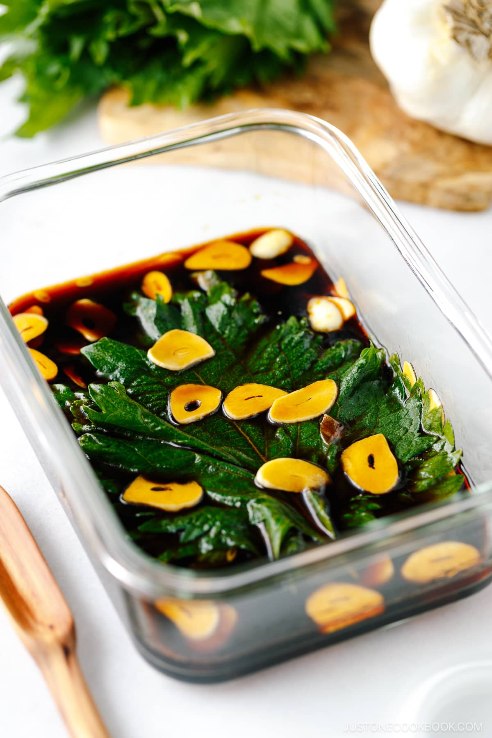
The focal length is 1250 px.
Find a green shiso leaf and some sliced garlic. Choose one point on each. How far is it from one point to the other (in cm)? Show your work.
Green shiso leaf: pixel (244, 445), depth ~ 32.2 cm
Sliced garlic: pixel (201, 621), depth ~ 27.8 cm
Offset across the image ~ 3.8 cm
Depth offset = 32.2 - 27.8 = 4.4 cm
Straight-line distance = sqrt(offset across the image**2 + depth offset**2) = sqrt(3.8**2 + 4.4**2) = 5.8 cm
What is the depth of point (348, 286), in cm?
37.4
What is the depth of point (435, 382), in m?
0.33
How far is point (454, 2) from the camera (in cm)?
41.2
